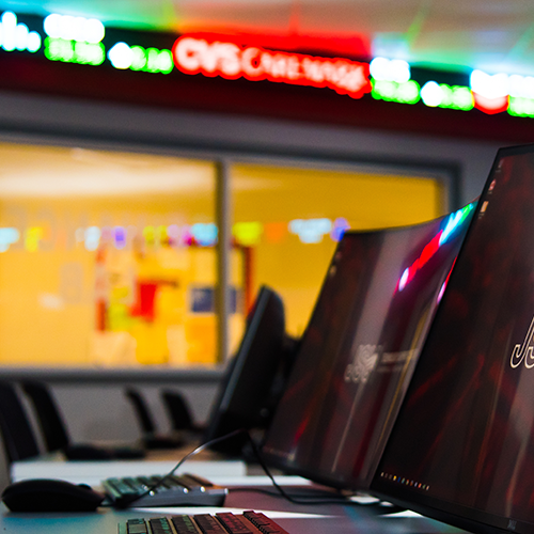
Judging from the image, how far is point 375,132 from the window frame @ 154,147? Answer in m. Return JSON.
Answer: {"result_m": 0.97}
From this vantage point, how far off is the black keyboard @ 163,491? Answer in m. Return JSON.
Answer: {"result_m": 1.40}
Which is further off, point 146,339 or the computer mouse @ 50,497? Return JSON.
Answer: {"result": "point 146,339"}
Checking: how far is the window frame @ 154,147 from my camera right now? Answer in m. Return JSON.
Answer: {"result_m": 4.65}
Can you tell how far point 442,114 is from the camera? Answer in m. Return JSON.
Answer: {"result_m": 5.02}
